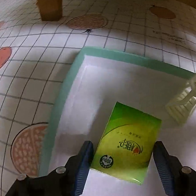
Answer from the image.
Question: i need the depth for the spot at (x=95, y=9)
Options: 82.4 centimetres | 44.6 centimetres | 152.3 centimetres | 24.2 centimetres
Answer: 24.2 centimetres

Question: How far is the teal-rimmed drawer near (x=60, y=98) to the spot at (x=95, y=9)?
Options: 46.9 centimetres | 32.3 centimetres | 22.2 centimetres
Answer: 22.2 centimetres

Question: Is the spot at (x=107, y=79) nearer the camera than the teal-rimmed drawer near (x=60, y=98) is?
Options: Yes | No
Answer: No

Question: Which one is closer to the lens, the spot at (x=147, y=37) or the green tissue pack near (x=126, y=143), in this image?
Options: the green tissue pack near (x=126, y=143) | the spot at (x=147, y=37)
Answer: the green tissue pack near (x=126, y=143)

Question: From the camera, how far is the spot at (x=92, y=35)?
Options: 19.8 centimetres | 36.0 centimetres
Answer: 19.8 centimetres

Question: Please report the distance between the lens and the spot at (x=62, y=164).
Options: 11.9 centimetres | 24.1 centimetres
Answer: 11.9 centimetres

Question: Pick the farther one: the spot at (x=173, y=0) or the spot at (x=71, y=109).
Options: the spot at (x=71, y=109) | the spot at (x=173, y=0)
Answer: the spot at (x=173, y=0)

